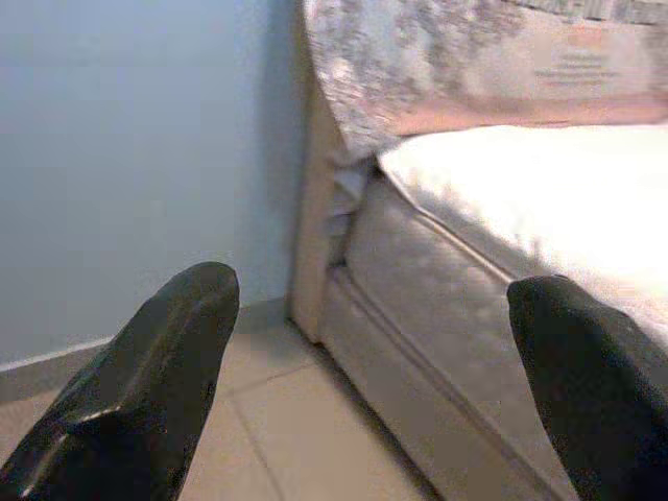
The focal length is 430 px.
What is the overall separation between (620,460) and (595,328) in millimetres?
20

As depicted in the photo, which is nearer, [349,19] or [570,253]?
[570,253]

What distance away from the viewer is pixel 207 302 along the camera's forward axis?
7.9cm

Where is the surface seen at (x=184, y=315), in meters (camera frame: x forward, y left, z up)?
(0.072, 0.026, -0.011)

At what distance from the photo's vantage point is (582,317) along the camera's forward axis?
0.242 feet

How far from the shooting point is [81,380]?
0.060m

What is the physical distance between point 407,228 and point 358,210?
0.384 ft

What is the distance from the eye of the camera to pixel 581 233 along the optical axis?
1.798 feet

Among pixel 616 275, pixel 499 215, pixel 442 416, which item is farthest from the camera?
pixel 442 416

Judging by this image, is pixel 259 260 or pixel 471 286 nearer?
pixel 471 286

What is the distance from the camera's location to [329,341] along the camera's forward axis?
3.188 ft

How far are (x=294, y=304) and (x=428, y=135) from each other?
20.63 inches

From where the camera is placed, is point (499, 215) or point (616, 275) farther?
point (499, 215)

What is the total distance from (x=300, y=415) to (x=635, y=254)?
66.0 centimetres

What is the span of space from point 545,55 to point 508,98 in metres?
0.129

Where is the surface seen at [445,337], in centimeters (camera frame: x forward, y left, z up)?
(68.2, -17.4, -13.9)

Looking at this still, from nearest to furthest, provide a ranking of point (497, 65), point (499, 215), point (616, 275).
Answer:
point (616, 275) < point (499, 215) < point (497, 65)

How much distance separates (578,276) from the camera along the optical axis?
51.5 centimetres

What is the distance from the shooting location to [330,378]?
37.73 inches

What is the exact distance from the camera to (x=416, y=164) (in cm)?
70.1

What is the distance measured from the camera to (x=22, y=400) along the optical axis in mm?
838

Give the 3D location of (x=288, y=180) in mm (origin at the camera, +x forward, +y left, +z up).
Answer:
(890, 98, 146)

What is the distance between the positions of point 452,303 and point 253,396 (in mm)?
485
